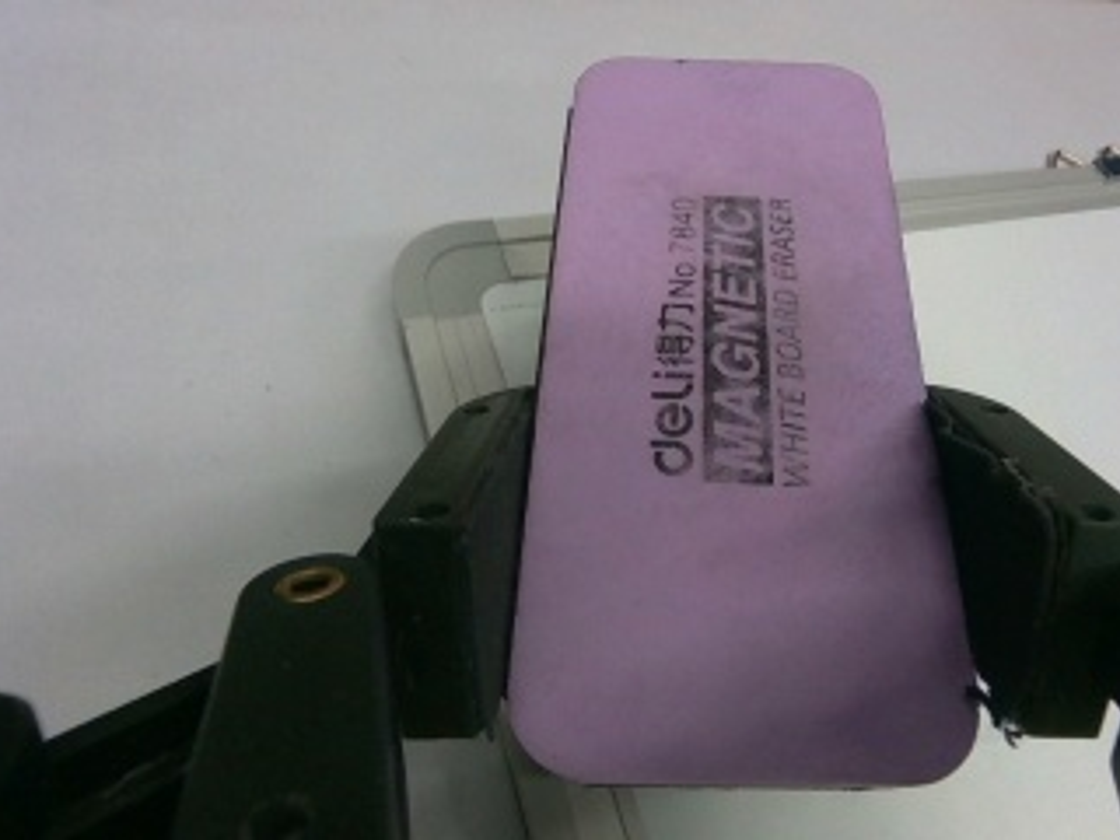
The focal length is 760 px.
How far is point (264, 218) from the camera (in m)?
0.17
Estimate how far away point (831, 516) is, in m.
0.09
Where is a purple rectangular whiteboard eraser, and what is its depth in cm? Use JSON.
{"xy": [740, 656], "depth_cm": 8.0}
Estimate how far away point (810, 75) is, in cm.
11.5
